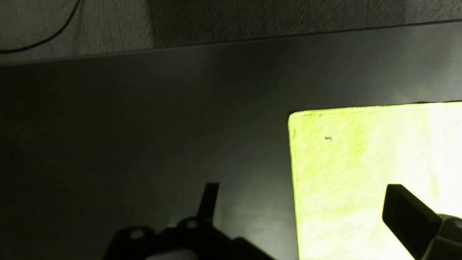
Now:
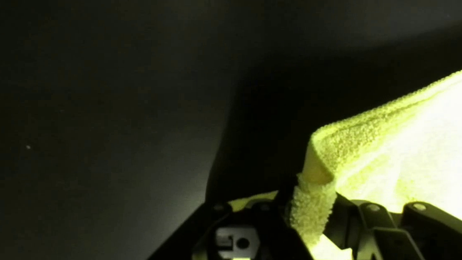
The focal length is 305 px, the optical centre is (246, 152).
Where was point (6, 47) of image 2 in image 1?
[134, 171]
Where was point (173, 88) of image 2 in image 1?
[236, 170]
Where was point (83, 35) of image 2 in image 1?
[177, 154]
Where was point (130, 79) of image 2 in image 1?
[209, 171]
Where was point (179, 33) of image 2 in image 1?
[233, 139]
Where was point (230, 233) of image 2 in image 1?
on the gripper
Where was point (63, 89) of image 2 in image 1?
[170, 186]
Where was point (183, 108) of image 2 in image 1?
[244, 180]
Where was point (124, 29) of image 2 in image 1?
[200, 145]
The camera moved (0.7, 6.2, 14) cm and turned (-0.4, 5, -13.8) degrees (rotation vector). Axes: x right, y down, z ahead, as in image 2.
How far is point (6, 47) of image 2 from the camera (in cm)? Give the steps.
Same point in image 1: (134, 171)
Lens distortion: small
Without the rotation = (134, 171) rotated by (0.4, -5, 13.8) degrees = (102, 138)
Shift in x = 102 - 6 = 96 px
Pixels from centre = 102 - 246 = -144 px
Depth = (focal length * move right - pixels from centre * move ahead) / shift = (305 * 0.7 - (-144) * 14) / 96 = (213.5 - (-2016)) / 96 = 2229.5 / 96 = 23.2 cm
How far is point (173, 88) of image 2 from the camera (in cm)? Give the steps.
Same point in image 1: (236, 170)
Lens distortion: small
Without the rotation = (236, 170) rotated by (0.4, -5, 13.8) degrees = (206, 162)
Shift in y = 162 - 88 = 74 px
Pixels from centre = 162 - 152 = 10 px
Depth = (focal length * move down - pixels from centre * move ahead) / shift = (305 * 6.2 - 10 * 14) / 74 = (1891 - 140) / 74 = 1751 / 74 = 23.7 cm
